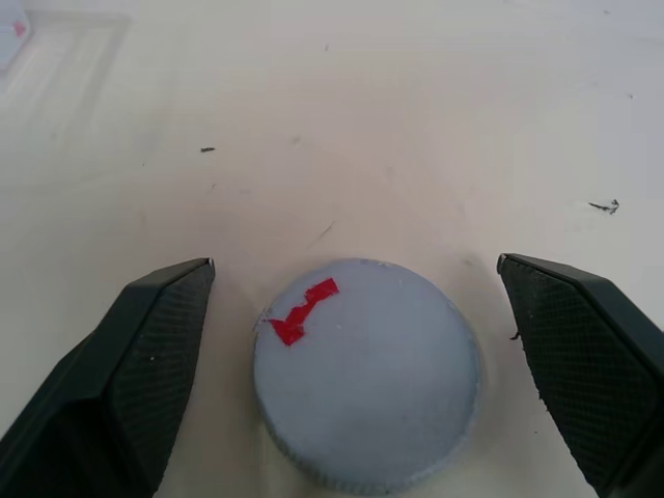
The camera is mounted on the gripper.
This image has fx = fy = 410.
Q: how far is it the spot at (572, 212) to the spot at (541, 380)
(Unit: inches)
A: 2.8 inches
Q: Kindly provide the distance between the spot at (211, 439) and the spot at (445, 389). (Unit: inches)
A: 1.9 inches
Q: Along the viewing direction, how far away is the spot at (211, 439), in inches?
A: 3.2 inches
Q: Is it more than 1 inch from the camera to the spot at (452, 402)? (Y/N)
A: Y
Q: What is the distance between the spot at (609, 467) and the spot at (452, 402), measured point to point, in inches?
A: 1.0 inches
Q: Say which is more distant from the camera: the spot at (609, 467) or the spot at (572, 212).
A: the spot at (572, 212)
